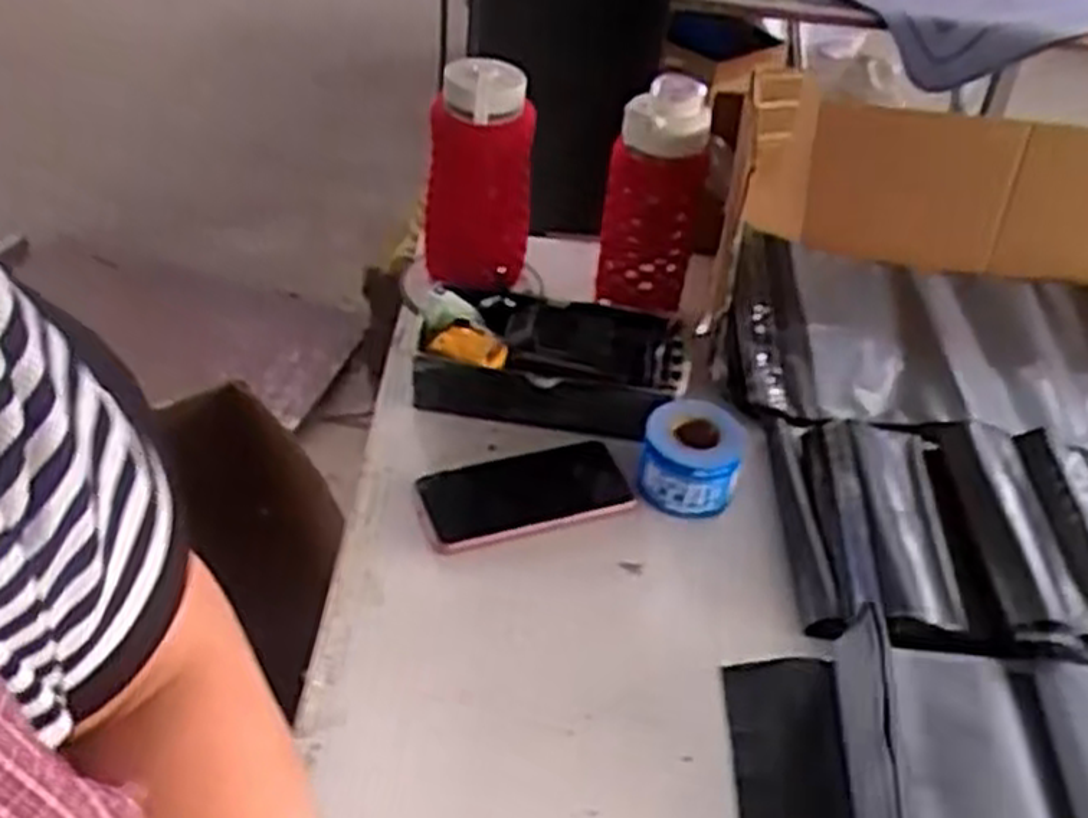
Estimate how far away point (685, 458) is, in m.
0.802
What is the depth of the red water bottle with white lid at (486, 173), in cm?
98.3
